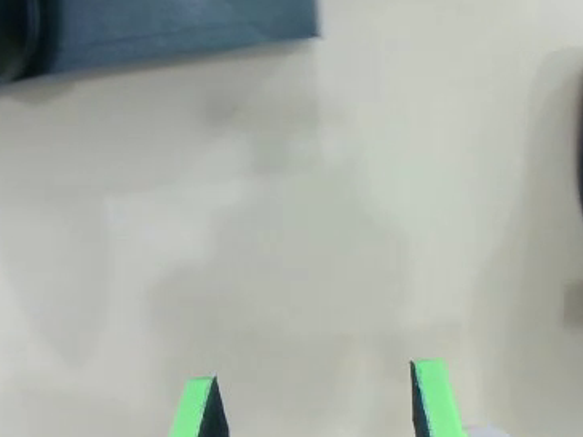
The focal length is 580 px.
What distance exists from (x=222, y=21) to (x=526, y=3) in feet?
0.67

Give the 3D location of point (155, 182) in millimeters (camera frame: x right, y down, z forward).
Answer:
(-80, -21, 334)

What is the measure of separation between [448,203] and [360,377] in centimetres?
12.1

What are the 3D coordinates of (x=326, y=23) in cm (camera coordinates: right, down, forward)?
(2.0, -11.7, 33.3)

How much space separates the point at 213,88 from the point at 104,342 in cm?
16.6

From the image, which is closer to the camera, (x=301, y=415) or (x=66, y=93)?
(x=66, y=93)

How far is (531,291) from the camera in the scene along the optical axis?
13.95 inches

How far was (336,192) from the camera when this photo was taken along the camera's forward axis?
0.34 metres

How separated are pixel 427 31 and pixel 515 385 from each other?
0.24 m

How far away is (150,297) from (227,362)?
0.200 ft

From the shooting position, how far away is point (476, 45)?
0.34m

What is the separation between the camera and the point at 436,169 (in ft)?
1.13

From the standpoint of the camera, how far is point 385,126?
0.34 m

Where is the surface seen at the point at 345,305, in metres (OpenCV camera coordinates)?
(0.033, 0.052, 0.347)

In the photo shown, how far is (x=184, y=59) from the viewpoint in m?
0.33

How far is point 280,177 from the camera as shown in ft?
1.11

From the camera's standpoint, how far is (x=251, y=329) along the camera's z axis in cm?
34.4

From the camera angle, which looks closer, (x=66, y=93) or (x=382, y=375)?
(x=66, y=93)

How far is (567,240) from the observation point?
35.4 cm

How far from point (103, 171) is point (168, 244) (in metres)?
0.06
